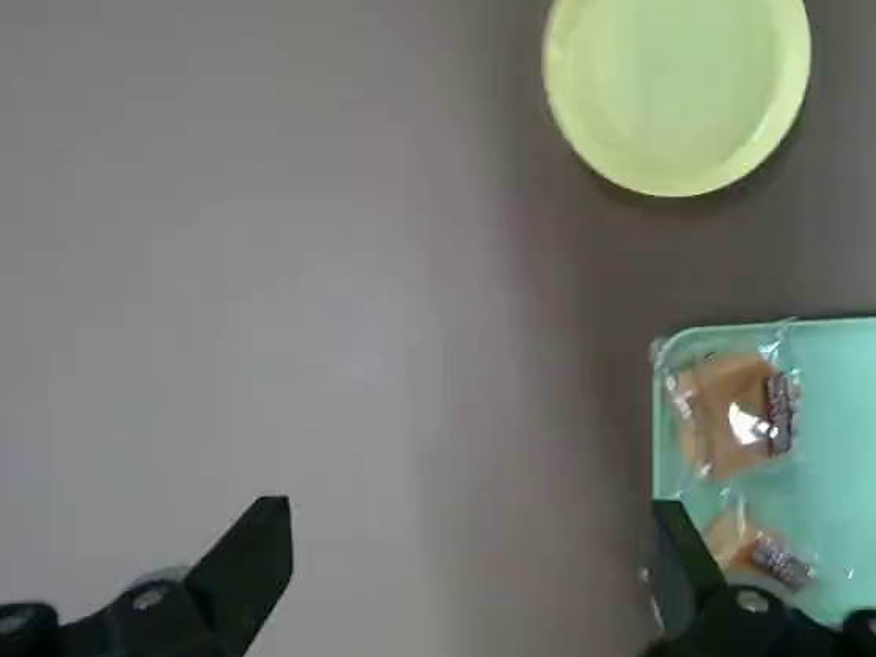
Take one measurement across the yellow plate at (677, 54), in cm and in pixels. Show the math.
Physical size ≈ 18.8 cm
Edge pixels: (543, 60), (809, 60)
Apparent size = 809 - 543 = 266 px
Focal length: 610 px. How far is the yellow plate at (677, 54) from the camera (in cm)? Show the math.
Distance from the camera = focal length · physical size / apparent size = 610 · 18.8 / 266 = 43.1 cm
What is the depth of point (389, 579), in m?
0.50
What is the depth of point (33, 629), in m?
0.09
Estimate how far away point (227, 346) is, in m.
0.46
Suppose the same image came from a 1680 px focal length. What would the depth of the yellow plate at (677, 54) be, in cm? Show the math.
Distance from the camera = focal length · physical size / apparent size = 1680 · 18.8 / 266 = 118.7 cm
